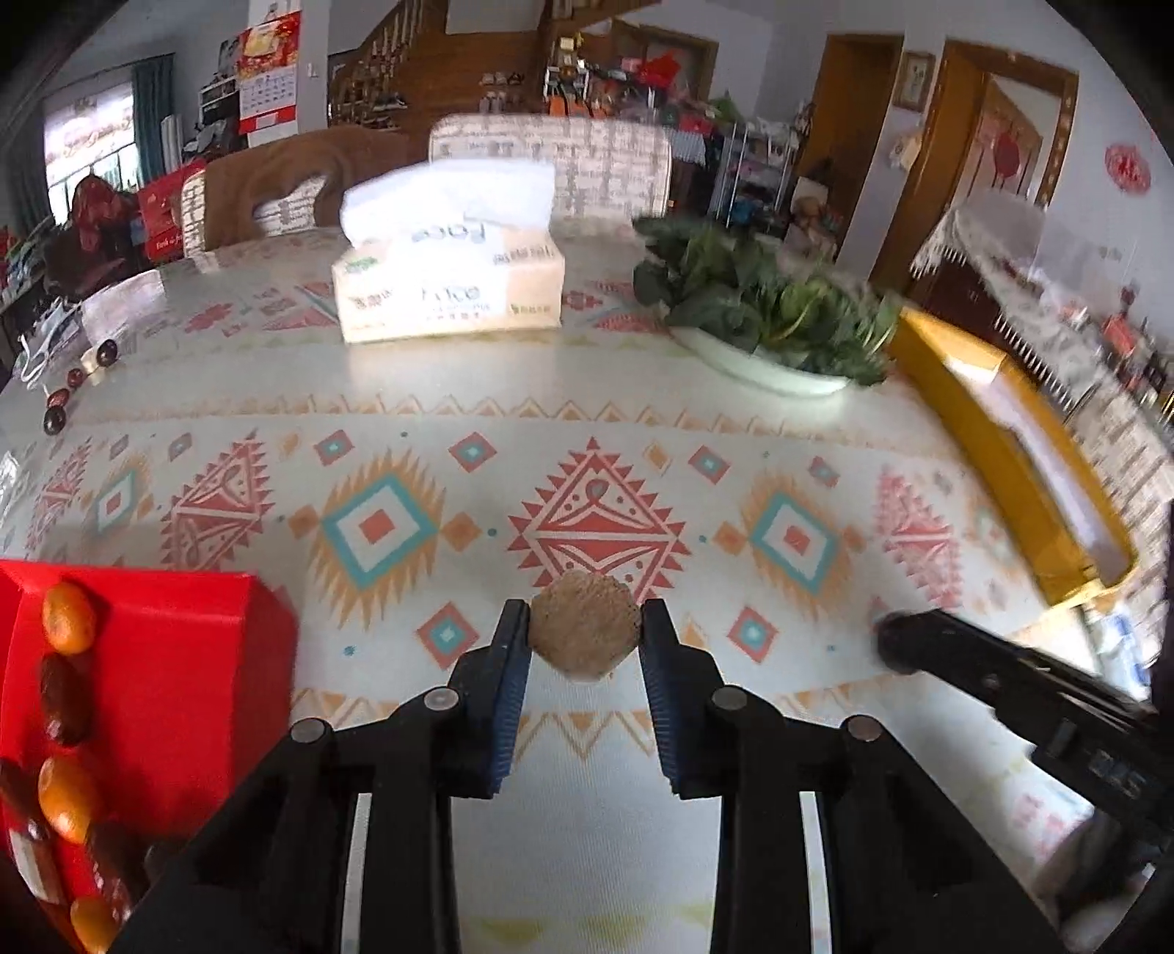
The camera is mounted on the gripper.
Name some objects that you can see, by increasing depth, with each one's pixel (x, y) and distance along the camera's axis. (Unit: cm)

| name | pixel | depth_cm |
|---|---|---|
| tissue pack | [462, 277] | 22.8 |
| green leafy vegetable | [736, 291] | 25.2 |
| white plate | [757, 370] | 25.5 |
| patterned chair | [616, 169] | 60.7 |

